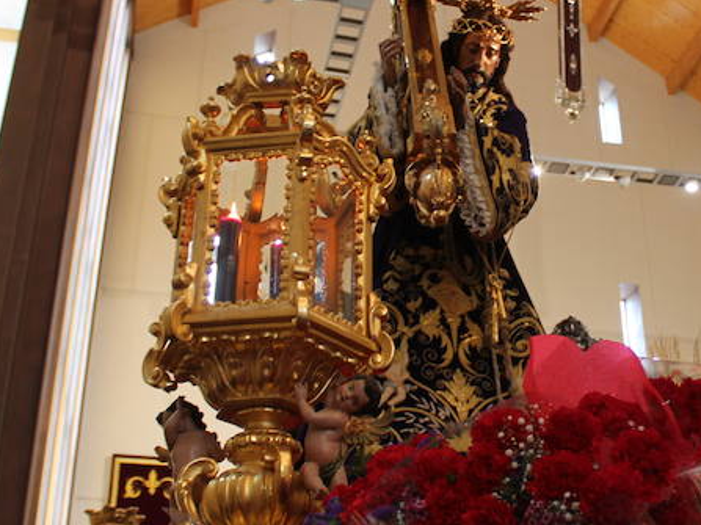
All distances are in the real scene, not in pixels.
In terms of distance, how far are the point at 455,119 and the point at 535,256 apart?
282 inches

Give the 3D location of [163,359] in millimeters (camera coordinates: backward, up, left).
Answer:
(-1995, -154, 295)

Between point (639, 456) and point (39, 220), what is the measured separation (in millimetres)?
3049

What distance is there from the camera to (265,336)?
192cm

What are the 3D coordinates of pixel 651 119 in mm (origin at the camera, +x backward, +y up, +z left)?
(-10852, 1296, -2738)

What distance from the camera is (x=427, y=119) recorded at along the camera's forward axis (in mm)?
2637

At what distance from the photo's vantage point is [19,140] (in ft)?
11.8

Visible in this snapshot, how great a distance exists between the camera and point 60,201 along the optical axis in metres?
4.08

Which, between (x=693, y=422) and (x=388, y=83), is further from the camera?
(x=388, y=83)

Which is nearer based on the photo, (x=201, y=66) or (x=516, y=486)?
(x=516, y=486)

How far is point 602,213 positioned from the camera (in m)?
10.3

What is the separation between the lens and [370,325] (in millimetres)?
2055

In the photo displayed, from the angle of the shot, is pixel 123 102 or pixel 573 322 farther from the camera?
pixel 123 102

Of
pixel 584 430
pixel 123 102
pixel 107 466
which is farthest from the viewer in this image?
pixel 123 102

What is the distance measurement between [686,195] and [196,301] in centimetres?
927

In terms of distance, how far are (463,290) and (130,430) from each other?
555 centimetres

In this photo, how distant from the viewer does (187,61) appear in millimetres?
9936

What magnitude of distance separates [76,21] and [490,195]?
230 centimetres

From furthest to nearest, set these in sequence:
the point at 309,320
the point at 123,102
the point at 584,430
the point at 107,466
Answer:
the point at 123,102 > the point at 107,466 > the point at 309,320 > the point at 584,430

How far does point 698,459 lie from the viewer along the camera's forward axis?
1.27 m

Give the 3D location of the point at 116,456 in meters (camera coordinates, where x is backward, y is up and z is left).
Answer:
(-7.89, -1.21, 1.45)

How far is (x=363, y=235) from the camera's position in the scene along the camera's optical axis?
7.10 ft

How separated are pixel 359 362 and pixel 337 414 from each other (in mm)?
101
